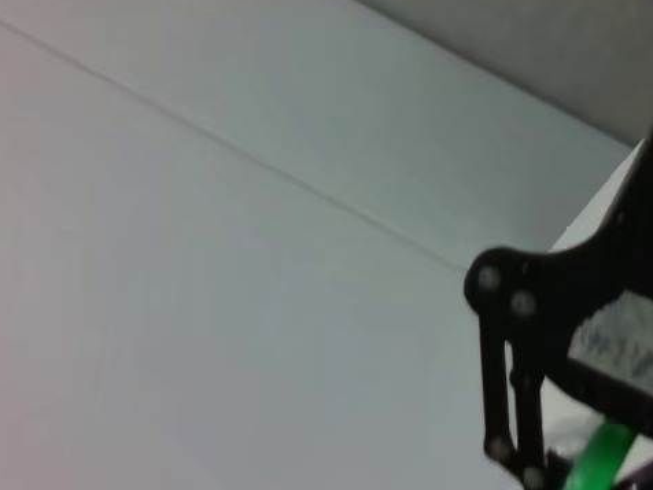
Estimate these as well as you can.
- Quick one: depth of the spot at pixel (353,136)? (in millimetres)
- It's 797 millimetres away.
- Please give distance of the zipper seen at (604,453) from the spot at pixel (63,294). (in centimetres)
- They're about 42.7 centimetres apart.
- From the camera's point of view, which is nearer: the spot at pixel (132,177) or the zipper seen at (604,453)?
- The zipper seen at (604,453) sits closer.
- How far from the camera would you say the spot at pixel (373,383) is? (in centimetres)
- Maybe 60.4 centimetres.
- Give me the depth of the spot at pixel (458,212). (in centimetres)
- The camera is 78.3 centimetres from the spot at pixel (458,212).
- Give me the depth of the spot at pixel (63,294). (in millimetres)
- 555 millimetres or so.
